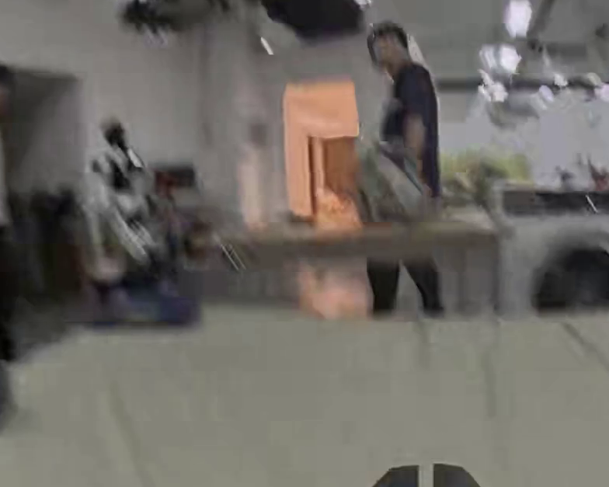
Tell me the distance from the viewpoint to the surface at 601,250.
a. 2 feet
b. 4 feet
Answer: b
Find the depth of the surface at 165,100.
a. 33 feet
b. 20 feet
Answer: b
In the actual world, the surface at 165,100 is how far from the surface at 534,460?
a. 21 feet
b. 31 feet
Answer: a
